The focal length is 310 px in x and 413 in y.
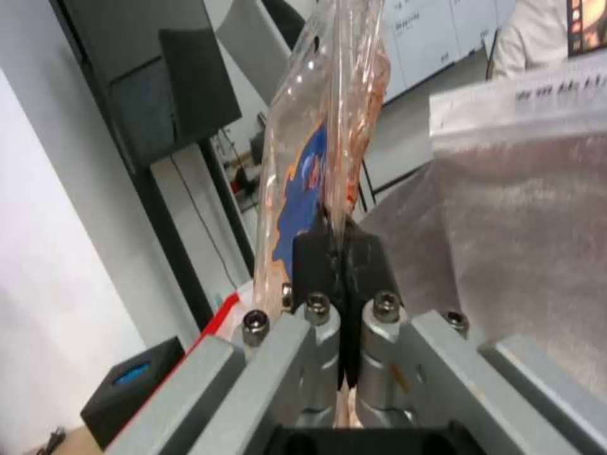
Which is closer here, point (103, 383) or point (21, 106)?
point (21, 106)

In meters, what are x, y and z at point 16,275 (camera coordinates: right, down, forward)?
(-0.698, 0.089, 0.742)

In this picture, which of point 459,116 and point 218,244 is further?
point 218,244

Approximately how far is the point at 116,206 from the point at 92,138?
0.464ft

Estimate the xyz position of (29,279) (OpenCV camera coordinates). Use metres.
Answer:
(-0.669, 0.096, 0.745)

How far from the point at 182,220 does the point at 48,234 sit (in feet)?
1.397

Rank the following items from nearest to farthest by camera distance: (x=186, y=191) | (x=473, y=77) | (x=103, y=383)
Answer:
(x=103, y=383) < (x=186, y=191) < (x=473, y=77)

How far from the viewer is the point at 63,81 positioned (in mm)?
740

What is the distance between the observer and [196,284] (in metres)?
0.910

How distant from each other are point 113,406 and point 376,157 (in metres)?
2.606

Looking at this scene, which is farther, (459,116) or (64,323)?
(64,323)

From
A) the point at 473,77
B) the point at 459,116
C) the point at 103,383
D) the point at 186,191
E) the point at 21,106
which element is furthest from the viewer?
the point at 473,77

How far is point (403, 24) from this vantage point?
2529mm

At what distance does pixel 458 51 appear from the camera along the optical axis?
260.2 centimetres

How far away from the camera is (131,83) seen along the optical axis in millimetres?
762

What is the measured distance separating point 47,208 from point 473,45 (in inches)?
117.92

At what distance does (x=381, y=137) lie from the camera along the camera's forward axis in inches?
112.27

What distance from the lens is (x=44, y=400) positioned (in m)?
0.844

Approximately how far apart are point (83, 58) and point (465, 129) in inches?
30.55

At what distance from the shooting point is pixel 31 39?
68.6 cm

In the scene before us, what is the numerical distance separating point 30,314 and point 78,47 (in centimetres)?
51.1

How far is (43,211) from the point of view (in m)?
0.694

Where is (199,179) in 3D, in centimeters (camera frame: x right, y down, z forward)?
(-43.3, -14.7, 127.5)
